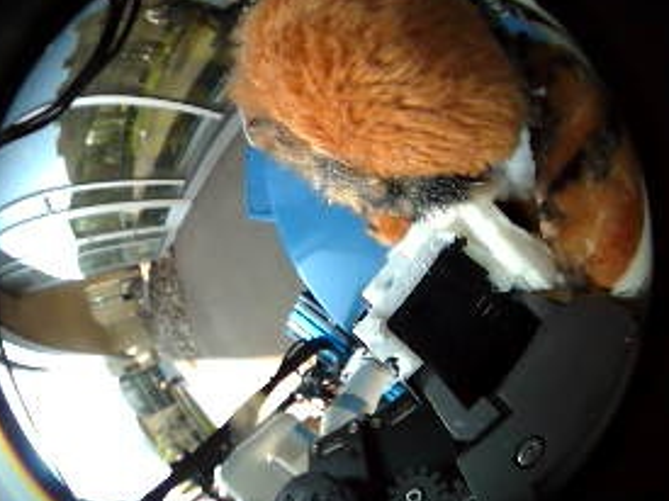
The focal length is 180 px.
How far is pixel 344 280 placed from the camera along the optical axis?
15.99 inches

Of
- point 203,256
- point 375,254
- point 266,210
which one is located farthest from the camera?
point 203,256

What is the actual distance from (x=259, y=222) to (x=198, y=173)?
3.782 feet

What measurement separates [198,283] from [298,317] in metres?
2.842

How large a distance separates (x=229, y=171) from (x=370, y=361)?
2032 mm

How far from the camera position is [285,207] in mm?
446

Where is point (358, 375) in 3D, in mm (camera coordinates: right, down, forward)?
(68, 313, 410)

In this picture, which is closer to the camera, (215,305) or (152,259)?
(215,305)

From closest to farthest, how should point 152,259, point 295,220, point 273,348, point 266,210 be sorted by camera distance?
point 295,220, point 266,210, point 273,348, point 152,259

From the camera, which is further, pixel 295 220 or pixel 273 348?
pixel 273 348

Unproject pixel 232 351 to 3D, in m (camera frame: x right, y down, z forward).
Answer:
(-1.498, 1.529, 2.294)

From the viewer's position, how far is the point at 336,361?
0.500m

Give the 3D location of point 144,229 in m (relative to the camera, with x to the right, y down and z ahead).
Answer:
(-3.062, -0.357, 2.056)

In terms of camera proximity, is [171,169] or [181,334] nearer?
[171,169]

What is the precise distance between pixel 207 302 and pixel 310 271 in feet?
9.284

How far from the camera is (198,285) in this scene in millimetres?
2487

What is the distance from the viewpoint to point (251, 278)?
1.731 metres

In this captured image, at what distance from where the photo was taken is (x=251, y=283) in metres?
1.744

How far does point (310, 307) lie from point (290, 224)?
0.808 feet

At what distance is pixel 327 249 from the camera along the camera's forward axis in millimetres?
412

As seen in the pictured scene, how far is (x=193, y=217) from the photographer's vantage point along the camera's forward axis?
87.35 inches

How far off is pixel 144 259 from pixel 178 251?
4.623ft

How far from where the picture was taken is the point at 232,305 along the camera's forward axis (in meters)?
2.019
